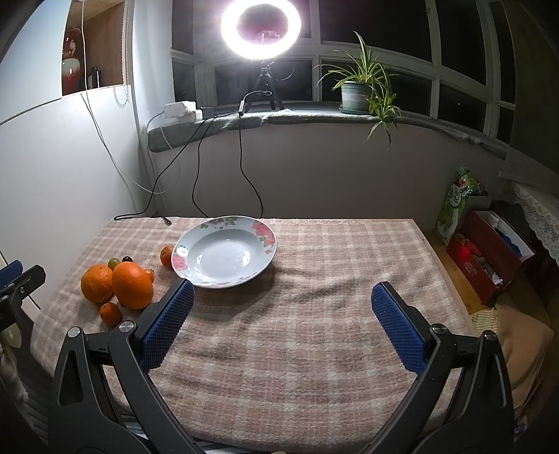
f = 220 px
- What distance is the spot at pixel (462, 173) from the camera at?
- 598 millimeters
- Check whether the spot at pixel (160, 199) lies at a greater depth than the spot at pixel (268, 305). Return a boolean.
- true
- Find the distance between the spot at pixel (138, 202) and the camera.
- 668 millimeters
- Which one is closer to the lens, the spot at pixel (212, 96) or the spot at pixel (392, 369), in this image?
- the spot at pixel (392, 369)
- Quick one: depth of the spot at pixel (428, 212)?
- 745 millimeters
